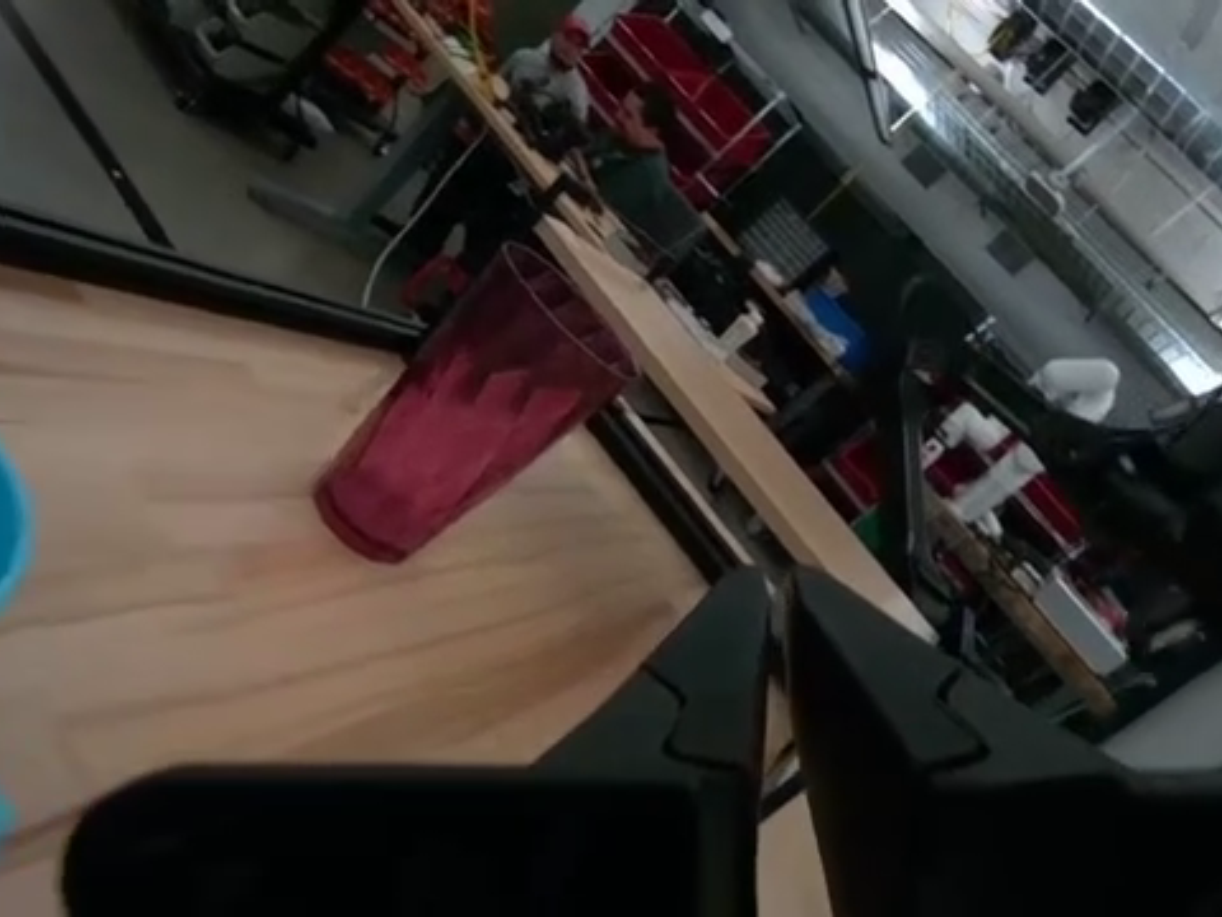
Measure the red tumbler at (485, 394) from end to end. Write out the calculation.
Real span ≈ 17.2 cm
Endpoints: (341, 540), (582, 298)
Span in pixels = √((582 - 341)² + (540 - 298)²) = 342 px
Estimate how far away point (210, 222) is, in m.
2.48
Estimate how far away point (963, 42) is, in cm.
427.9
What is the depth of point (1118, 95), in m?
3.73
